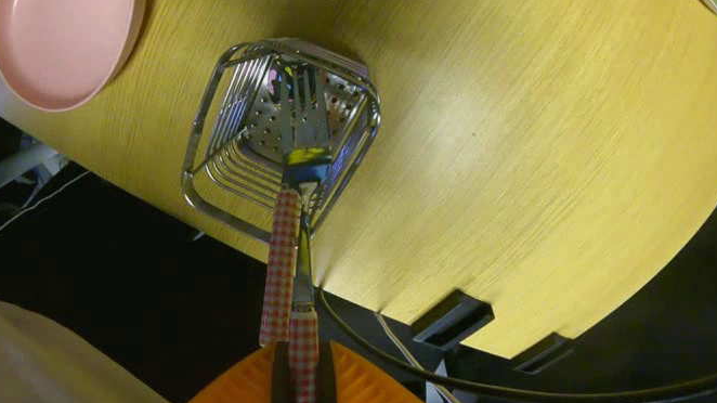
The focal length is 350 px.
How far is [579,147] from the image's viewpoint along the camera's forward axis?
0.799 feet

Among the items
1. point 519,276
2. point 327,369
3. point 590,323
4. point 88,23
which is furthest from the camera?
point 590,323

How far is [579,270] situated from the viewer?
0.995 feet

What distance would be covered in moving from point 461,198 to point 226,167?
18.1 cm

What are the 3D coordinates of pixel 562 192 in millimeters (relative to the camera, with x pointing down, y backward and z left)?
(-10, -263, -172)

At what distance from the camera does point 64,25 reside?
18.6 cm

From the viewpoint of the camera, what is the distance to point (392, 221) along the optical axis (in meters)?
0.28

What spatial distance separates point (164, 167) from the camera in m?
0.26

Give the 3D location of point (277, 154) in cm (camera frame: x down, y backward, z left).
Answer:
(-3.9, -24.7, 5.7)

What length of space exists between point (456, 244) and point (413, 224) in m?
0.04

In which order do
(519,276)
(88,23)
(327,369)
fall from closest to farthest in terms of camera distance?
1. (327,369)
2. (88,23)
3. (519,276)

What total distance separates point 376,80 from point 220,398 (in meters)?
0.22

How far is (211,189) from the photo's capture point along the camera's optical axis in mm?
280

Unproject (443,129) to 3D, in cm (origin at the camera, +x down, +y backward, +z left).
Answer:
(-5.8, -24.1, -6.1)

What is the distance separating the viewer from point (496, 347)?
1.178ft

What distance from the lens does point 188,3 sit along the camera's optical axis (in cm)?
19.4

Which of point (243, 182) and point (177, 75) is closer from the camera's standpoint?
point (177, 75)

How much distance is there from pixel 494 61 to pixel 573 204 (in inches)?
6.02

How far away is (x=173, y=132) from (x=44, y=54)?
170 mm

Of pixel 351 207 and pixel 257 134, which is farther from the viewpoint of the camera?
pixel 351 207

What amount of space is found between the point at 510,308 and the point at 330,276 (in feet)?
0.62

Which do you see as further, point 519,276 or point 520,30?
point 519,276

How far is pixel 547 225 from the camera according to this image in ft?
0.91
